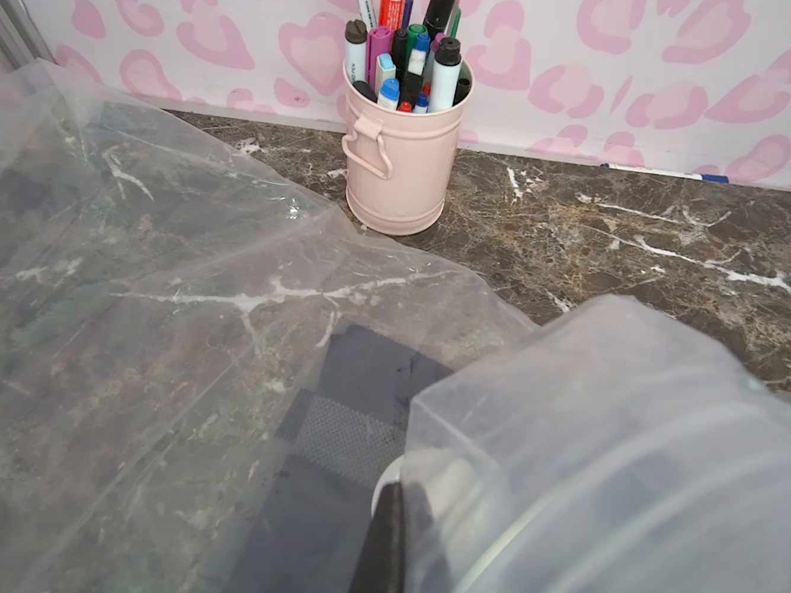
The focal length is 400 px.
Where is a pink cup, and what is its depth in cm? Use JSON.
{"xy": [399, 149], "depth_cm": 27.6}
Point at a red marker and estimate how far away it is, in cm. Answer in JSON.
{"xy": [391, 8], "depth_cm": 23.8}
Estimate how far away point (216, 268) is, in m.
0.31
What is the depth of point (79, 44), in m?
0.40
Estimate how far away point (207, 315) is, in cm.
29.3
